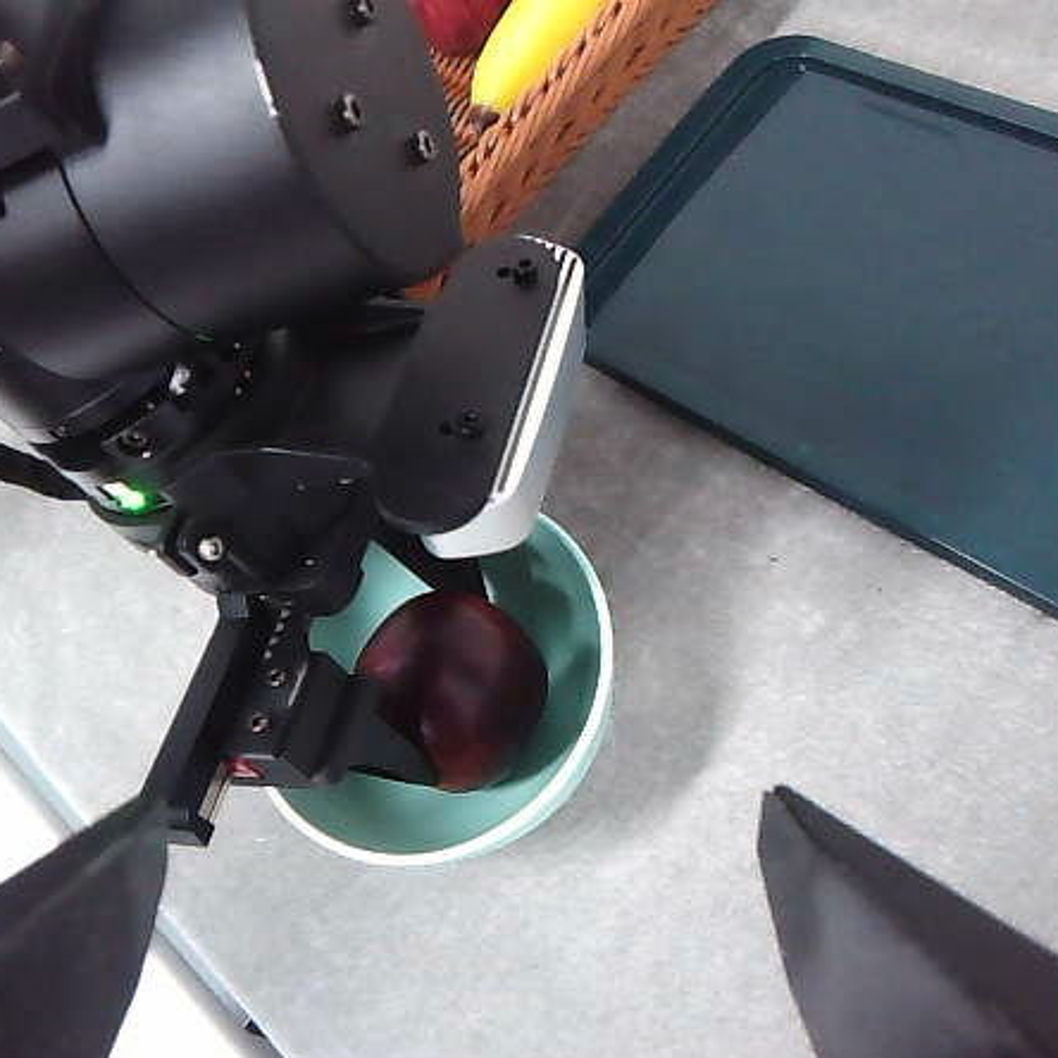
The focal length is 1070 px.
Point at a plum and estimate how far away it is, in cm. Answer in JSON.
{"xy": [456, 689], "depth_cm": 29.3}
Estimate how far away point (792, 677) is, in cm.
33.9
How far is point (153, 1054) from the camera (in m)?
0.36
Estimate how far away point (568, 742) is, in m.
0.31
